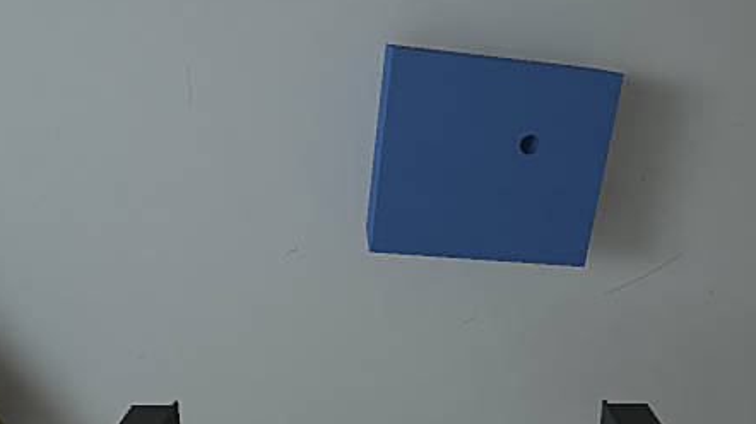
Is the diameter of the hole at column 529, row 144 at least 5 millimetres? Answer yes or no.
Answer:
Yes
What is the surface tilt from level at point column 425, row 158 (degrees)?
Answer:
0
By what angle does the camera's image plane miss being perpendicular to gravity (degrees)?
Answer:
19
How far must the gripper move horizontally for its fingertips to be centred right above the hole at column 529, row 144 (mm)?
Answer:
79
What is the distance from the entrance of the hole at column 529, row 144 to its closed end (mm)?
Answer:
8
